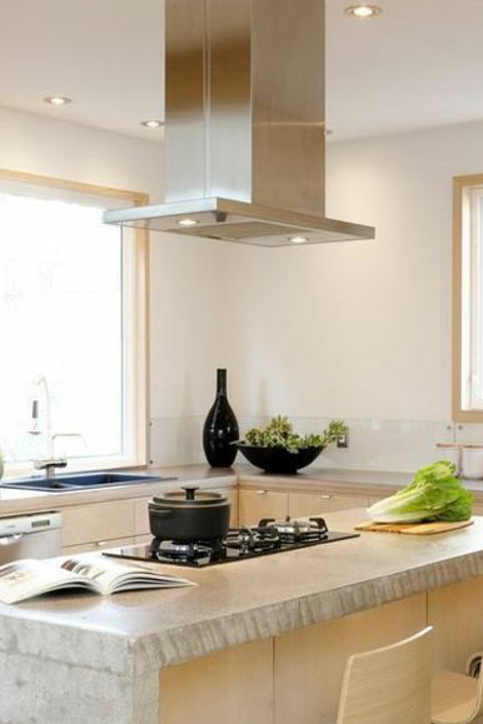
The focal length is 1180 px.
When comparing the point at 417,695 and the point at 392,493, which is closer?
the point at 417,695

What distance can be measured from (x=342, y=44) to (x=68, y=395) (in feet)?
7.58

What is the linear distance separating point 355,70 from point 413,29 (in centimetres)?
58

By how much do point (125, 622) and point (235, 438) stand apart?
3.95m

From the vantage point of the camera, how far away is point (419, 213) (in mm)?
5976

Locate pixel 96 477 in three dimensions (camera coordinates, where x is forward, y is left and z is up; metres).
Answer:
(5.71, 0.70, -0.56)

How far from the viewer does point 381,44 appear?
14.6 feet

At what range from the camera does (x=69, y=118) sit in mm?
5738

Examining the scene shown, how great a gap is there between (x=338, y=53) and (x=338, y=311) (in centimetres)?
195

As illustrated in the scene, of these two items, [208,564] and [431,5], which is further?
[431,5]

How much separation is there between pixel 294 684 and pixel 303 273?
3.72m

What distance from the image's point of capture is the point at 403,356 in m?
6.04

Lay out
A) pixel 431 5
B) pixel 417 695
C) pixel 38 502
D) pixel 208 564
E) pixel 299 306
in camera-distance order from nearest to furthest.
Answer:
1. pixel 417 695
2. pixel 208 564
3. pixel 431 5
4. pixel 38 502
5. pixel 299 306

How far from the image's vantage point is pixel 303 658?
295 cm

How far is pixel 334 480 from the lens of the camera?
553 centimetres

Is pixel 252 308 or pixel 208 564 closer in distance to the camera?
pixel 208 564

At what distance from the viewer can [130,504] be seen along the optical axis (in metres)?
5.18

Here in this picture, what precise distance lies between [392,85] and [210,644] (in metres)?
3.33

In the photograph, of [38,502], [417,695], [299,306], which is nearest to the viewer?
[417,695]

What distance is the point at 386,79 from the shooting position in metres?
4.95

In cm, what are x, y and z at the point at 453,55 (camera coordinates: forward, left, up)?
(460, -83, 120)

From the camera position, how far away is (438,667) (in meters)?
3.55

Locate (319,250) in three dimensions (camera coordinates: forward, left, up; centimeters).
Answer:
(635, -42, 60)
